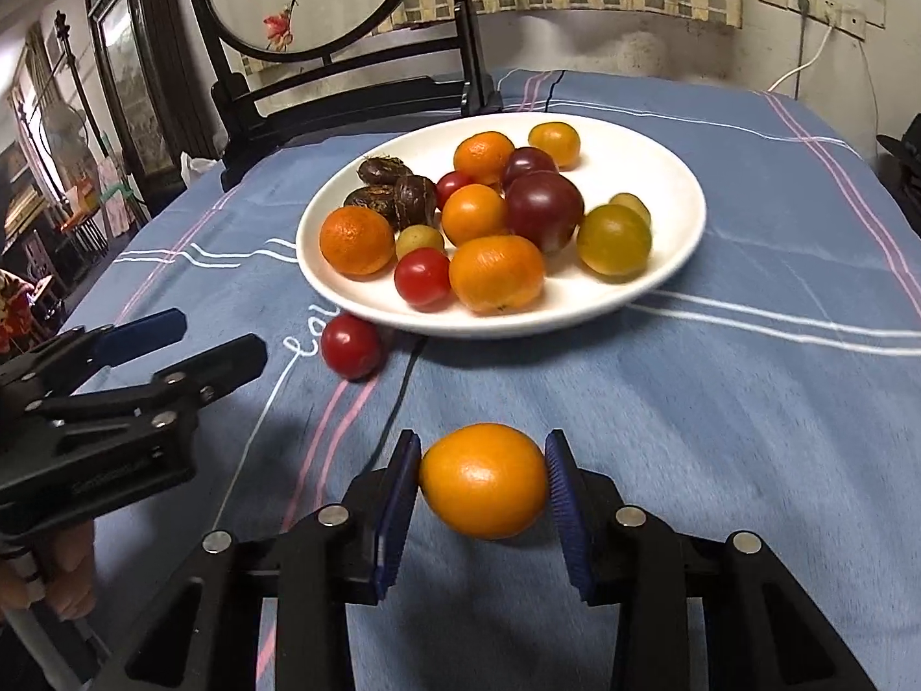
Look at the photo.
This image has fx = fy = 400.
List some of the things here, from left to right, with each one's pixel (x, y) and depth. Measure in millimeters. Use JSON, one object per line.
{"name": "red cherry tomato", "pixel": [351, 346], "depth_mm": 177}
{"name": "green round fruit", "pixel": [411, 238], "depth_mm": 209}
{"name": "red cherry tomato", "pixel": [421, 278], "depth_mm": 187}
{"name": "red cherry tomato", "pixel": [451, 181], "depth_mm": 244}
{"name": "dark purple plum", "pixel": [546, 209], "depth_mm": 177}
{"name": "green round fruit", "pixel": [613, 240], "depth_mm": 178}
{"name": "white plate", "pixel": [616, 159], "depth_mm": 271}

